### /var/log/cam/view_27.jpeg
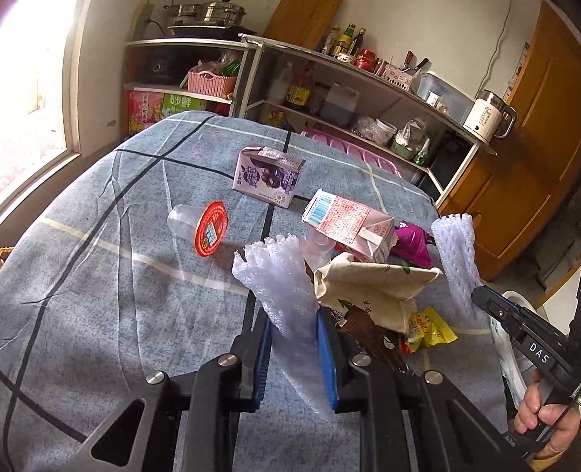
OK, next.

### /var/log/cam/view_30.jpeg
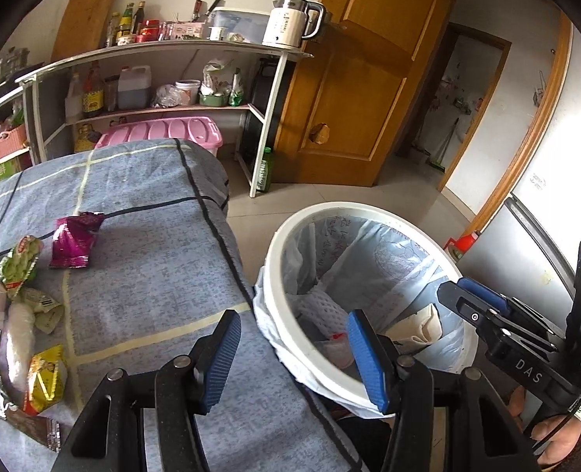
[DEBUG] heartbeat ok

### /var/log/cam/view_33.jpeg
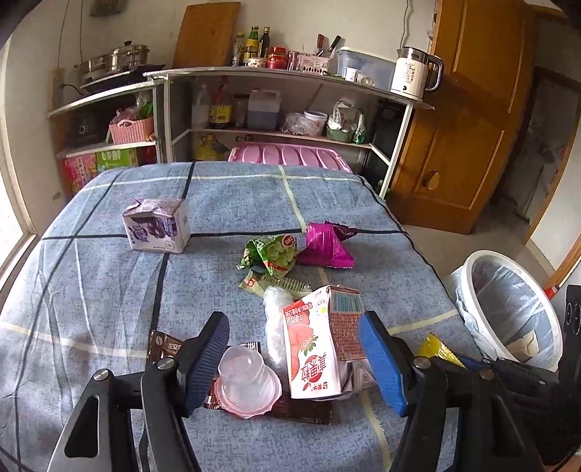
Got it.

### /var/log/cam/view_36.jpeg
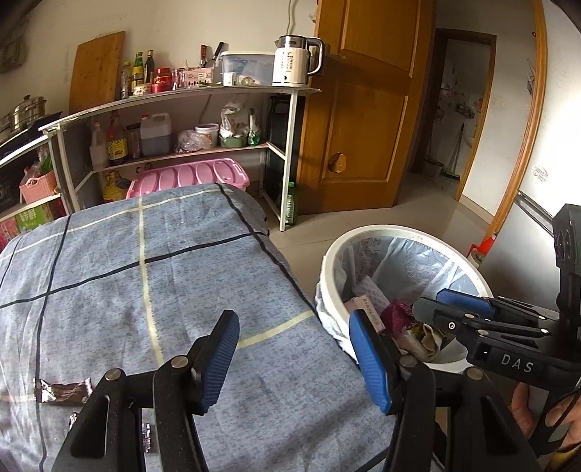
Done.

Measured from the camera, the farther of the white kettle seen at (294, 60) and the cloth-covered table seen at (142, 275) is the white kettle.
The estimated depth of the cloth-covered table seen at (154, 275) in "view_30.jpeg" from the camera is 17.9 centimetres.
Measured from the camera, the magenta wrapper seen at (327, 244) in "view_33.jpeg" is 25.7 centimetres away.
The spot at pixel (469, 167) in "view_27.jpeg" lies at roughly 96.4 centimetres from the camera.
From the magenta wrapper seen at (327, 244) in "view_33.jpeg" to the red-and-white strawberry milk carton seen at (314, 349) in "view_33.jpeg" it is 13.6 centimetres.
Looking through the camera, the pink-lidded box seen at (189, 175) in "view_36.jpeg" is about 99.8 centimetres away.
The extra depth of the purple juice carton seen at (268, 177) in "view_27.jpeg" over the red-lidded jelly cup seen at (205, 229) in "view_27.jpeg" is 8.4 centimetres.
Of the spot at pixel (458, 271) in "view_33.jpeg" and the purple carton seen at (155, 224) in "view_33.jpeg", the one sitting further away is the spot at pixel (458, 271) in "view_33.jpeg".
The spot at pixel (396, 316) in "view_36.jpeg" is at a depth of 27.6 centimetres.
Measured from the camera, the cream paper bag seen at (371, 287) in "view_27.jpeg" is 17.0 centimetres away.
